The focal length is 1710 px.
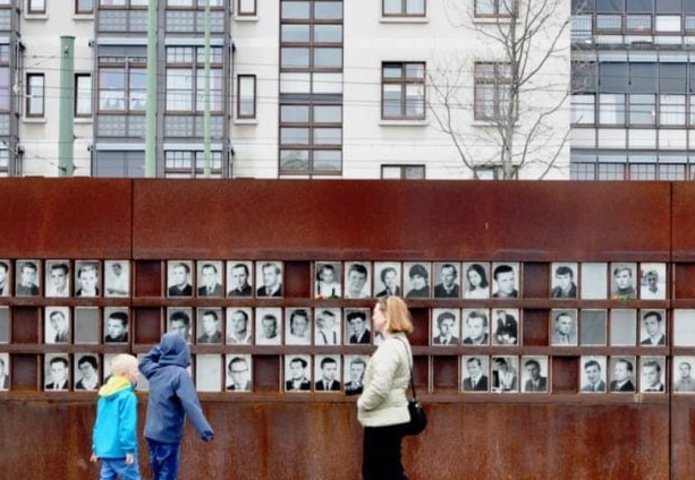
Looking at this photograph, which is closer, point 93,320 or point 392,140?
point 93,320

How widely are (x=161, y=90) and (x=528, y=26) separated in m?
14.2

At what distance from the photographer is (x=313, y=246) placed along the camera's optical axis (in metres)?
12.7

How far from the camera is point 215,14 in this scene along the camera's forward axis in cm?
5632

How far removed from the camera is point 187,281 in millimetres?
12781

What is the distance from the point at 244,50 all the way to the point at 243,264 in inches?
1748

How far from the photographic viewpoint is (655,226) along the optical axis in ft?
41.4

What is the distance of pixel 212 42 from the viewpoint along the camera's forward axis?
56.2 m

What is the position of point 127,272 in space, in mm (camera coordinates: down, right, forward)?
(239, -1637, 12825)

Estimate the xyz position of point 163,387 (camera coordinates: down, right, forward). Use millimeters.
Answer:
(1004, -1246, 11709)

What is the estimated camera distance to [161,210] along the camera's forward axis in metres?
12.8

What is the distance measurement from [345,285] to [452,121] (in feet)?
142

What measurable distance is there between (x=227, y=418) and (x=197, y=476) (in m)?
0.48

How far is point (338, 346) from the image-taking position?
1269 centimetres

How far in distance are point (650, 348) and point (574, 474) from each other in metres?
1.10

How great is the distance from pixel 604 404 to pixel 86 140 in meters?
45.5

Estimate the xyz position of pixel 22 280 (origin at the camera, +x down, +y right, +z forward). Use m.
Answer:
(0.30, -2.43, 12.89)

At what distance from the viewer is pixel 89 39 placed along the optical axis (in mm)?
56714

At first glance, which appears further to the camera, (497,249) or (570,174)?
(570,174)

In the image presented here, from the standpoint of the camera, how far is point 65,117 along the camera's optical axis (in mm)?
45051

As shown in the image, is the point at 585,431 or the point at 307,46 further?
the point at 307,46
